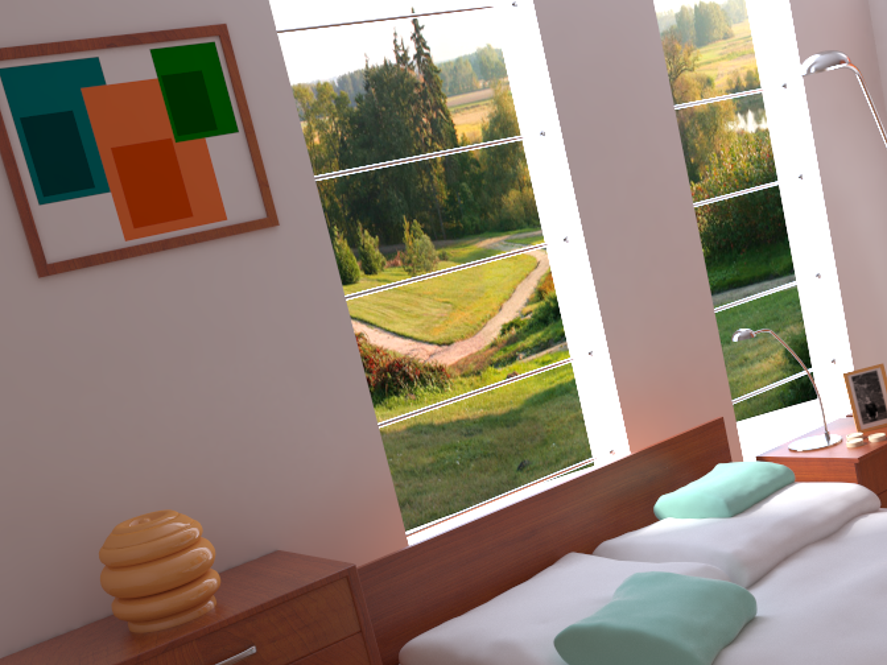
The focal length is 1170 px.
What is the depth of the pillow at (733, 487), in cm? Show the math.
Edge pixels: (654, 513), (793, 474)
Physical span ≈ 41.6 cm
Apparent span = √((793 - 654)² + (513 - 474)²) = 144 px
Distance from the camera = focal length · physical span / apparent span = 1170 · 41.6 / 144 = 338.0 cm
